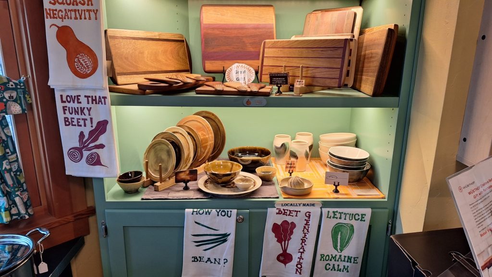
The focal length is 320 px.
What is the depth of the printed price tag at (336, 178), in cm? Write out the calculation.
Edges: (324, 177), (348, 179)
Actual size ~ 11.4 cm
Apparent size = sqrt((348 - 324)**2 + (179 - 177)**2) = 24 px
Depth = focal length * actual size / apparent size = 320 * 11.4 / 24 = 152.0 cm
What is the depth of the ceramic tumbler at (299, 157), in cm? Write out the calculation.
Edges: (300, 140), (298, 171)
Actual size ~ 17.9 cm
Apparent size = sqrt((300 - 298)**2 + (171 - 140)**2) = 31 px
Depth = focal length * actual size / apparent size = 320 * 17.9 / 31 = 184.8 cm
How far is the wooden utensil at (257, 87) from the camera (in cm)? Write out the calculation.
Edges: (246, 84), (266, 86)
Actual size ~ 8.8 cm
Apparent size = sqrt((266 - 246)**2 + (86 - 84)**2) = 20 px
Depth = focal length * actual size / apparent size = 320 * 8.8 / 20 = 140.8 cm
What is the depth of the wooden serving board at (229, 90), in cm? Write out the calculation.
Edges: (194, 90), (272, 91)
Actual size ~ 34.6 cm
Apparent size = sqrt((272 - 194)**2 + (91 - 90)**2) = 78 px
Depth = focal length * actual size / apparent size = 320 * 34.6 / 78 = 141.9 cm
